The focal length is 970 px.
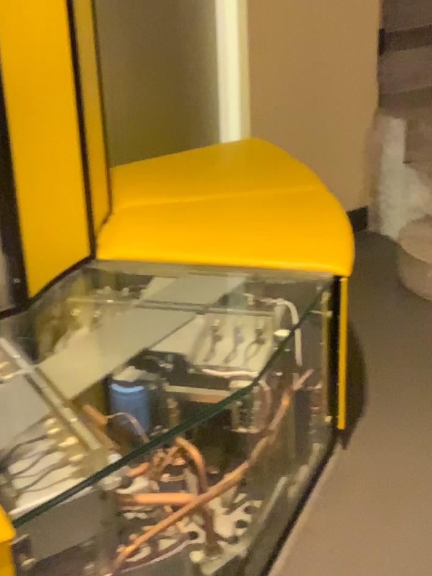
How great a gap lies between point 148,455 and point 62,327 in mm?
400

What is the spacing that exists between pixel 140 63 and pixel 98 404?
152cm

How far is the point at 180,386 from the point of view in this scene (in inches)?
75.9

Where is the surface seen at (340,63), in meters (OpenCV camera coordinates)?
(0.42, -0.76, 3.24)

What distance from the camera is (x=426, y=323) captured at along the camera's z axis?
2.94 m

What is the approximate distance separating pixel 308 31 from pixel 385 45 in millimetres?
655

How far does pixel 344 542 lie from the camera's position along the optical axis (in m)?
2.12

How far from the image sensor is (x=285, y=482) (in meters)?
2.17

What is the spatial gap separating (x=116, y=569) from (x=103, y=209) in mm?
992

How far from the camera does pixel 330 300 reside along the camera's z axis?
2277 millimetres

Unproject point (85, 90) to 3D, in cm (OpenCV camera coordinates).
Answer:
(-28, -43, 210)

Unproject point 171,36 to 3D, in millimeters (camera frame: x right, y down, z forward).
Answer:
(-143, -807, 3082)

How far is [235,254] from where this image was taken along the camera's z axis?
2238 mm

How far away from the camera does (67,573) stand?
1645 millimetres

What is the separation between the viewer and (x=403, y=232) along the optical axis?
3169mm

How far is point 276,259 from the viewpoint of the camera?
7.31 ft
